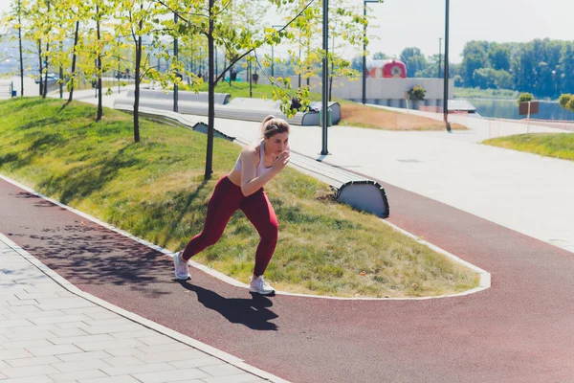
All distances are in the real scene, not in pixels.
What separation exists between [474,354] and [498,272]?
373 centimetres

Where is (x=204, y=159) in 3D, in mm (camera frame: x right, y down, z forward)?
(-1570, -608, 16188)

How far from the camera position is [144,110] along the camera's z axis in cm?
3191

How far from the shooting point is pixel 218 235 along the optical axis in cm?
879

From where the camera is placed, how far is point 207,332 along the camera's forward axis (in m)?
7.30

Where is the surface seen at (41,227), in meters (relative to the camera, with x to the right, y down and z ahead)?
(-3.59, 0.53, 12.49)

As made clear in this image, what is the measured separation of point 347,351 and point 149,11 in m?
9.31

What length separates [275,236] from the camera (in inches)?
333

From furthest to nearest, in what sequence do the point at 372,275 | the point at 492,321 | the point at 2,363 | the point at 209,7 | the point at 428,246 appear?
the point at 209,7 > the point at 428,246 > the point at 372,275 > the point at 492,321 > the point at 2,363

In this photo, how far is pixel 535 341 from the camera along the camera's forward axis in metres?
7.31

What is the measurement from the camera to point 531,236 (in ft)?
42.9

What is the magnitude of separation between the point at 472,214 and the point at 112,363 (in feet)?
33.4

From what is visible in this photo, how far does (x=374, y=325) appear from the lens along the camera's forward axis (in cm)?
771

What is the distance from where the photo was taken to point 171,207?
1277cm

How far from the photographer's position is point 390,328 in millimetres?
7578

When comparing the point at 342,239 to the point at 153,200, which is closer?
the point at 342,239

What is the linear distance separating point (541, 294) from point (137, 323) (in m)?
4.46

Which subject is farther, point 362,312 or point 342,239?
point 342,239

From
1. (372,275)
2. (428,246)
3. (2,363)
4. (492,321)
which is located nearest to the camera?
(2,363)

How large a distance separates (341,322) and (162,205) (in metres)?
5.76

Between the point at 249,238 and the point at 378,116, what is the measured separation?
106 ft

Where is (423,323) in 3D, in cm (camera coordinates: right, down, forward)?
(125, 120, 781)

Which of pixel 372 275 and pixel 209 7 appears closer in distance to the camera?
pixel 372 275
